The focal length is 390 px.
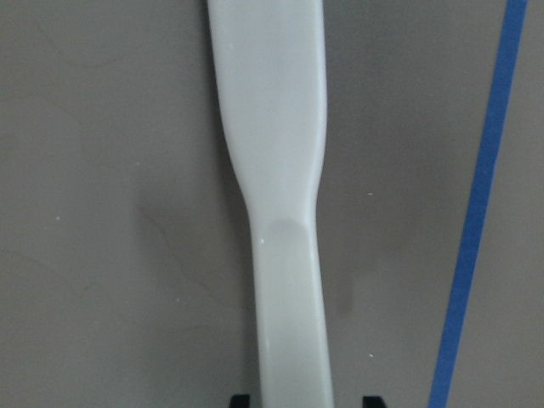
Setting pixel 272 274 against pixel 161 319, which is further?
pixel 161 319

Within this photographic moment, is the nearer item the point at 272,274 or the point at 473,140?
the point at 272,274

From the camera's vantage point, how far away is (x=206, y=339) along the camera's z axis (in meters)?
0.20

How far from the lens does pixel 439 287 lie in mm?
204

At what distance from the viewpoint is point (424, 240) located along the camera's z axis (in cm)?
20.0

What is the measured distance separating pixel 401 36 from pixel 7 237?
8.44 inches

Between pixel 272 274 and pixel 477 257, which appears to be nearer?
pixel 272 274

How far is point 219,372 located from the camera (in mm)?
206

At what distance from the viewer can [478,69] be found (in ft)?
0.62

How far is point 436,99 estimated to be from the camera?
191 millimetres

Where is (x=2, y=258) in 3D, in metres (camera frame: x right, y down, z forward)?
(-0.134, 0.028, 0.194)

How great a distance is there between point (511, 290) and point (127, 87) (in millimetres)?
218

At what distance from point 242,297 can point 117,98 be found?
11.5 centimetres

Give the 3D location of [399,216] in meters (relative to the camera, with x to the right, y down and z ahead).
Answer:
(0.064, 0.007, 0.198)

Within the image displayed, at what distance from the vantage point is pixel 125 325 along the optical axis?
0.20 metres

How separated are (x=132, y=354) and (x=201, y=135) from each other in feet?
0.39

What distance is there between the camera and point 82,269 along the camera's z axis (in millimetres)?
196

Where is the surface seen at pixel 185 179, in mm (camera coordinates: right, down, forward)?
(-43, -11, 192)

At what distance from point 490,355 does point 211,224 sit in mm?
164

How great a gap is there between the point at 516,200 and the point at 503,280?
43mm

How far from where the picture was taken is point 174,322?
7.92 inches
